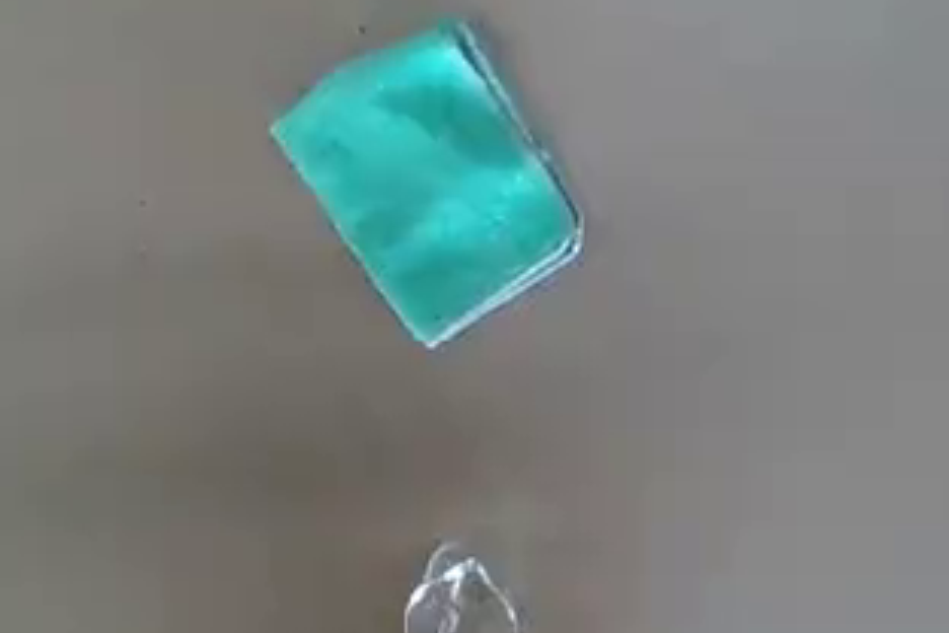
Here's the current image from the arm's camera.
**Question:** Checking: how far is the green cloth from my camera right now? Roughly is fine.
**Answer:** Looks like 24 inches.

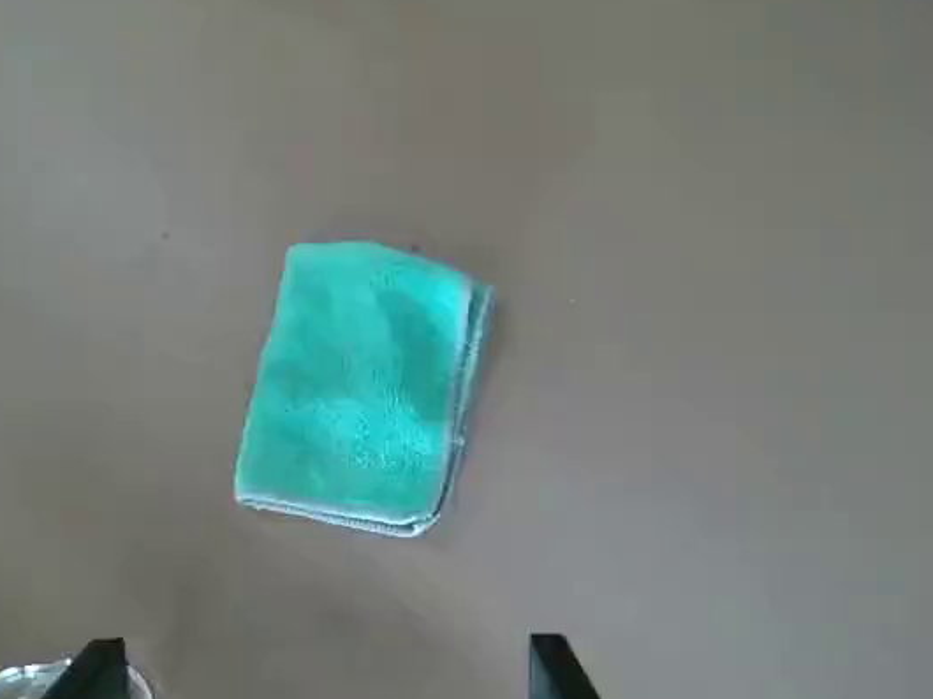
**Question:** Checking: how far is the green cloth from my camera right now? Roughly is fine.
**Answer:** Looks like 14 inches.

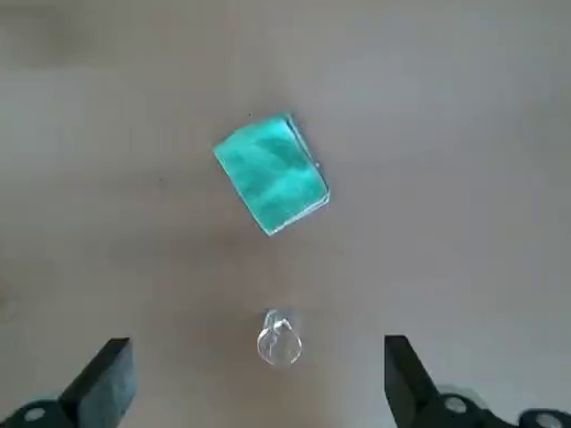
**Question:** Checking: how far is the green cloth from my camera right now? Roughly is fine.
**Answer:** Looks like 23 inches.

